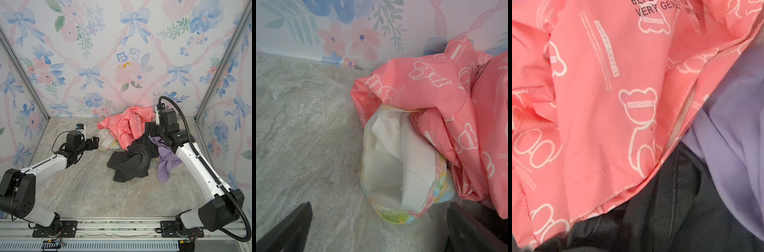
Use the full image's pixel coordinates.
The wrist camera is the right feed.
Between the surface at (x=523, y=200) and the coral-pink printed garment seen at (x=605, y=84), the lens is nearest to the coral-pink printed garment seen at (x=605, y=84).
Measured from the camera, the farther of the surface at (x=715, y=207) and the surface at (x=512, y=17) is the surface at (x=715, y=207).
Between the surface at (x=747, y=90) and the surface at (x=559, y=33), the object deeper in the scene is the surface at (x=747, y=90).
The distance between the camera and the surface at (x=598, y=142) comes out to 25.5 centimetres.
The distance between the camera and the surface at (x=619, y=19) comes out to 26.9 centimetres.
